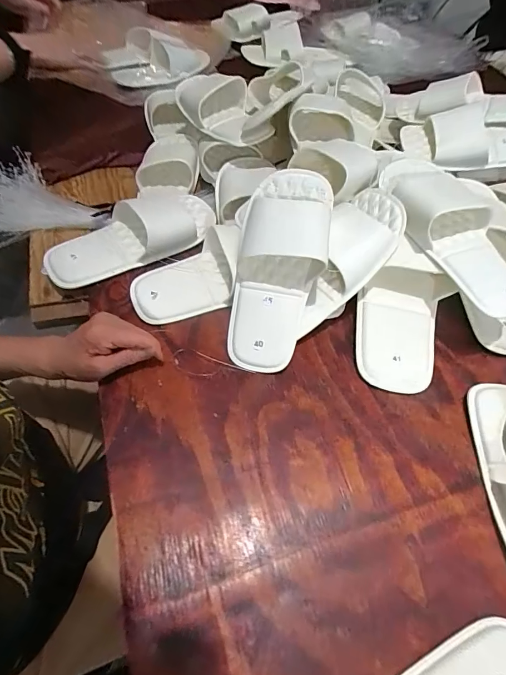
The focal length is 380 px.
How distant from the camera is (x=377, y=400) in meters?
0.426

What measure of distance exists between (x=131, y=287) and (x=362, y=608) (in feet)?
1.360

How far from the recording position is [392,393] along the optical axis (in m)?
0.427

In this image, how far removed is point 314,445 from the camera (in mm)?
392

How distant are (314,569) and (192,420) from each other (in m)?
0.179

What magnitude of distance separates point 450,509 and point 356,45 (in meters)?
1.068

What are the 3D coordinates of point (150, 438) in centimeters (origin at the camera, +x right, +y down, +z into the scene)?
(-10.5, 10.4, 38.8)

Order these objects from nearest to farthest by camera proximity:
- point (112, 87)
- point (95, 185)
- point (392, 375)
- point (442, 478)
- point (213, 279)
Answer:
1. point (442, 478)
2. point (392, 375)
3. point (213, 279)
4. point (95, 185)
5. point (112, 87)

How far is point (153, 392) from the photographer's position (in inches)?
16.37

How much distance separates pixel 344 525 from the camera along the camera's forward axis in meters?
0.351

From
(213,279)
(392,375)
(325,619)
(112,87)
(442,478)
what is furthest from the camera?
(112,87)

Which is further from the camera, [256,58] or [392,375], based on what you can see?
[256,58]

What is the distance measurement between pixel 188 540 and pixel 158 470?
0.230 feet

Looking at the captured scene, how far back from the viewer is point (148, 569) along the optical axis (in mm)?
325

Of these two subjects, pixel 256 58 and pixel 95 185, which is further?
pixel 256 58

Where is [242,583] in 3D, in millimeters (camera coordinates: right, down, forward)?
(-9, 210, 322)

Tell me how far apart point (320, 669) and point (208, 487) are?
0.540ft

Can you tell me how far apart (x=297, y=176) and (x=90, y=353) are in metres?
0.301

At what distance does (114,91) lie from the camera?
812mm

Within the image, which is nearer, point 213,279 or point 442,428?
point 442,428

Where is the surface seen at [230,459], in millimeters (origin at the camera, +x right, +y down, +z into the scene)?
(-23, 123, 380)

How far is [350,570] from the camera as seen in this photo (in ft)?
1.091

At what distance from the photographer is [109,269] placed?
50.7 cm
